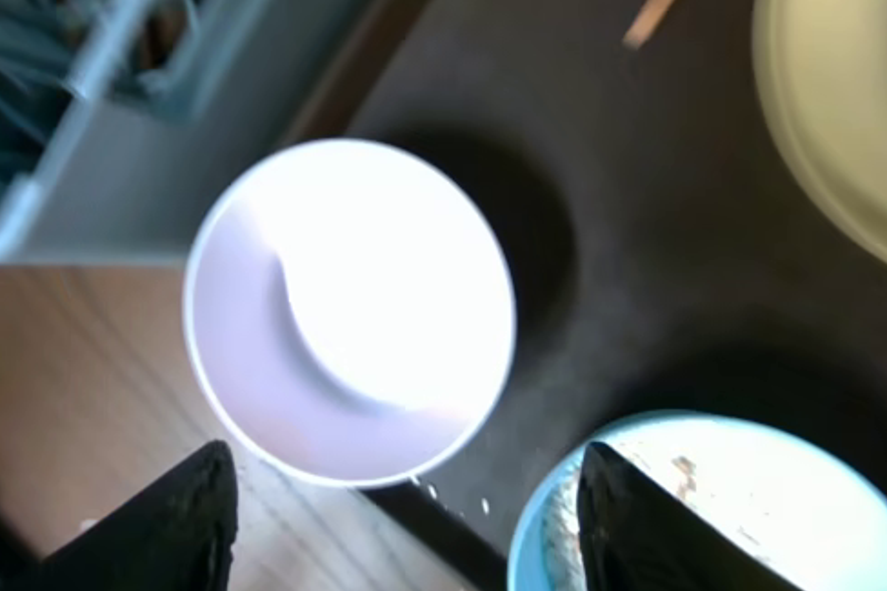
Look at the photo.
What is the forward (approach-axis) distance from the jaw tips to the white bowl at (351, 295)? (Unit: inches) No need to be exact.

6 in

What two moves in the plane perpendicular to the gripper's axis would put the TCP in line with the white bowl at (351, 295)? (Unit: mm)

Left: 21 mm and down: 38 mm

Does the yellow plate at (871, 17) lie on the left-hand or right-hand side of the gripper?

Right

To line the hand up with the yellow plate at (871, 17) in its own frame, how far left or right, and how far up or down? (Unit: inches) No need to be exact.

Right: 6 in and up: 3 in

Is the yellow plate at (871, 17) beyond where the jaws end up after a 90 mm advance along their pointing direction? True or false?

True

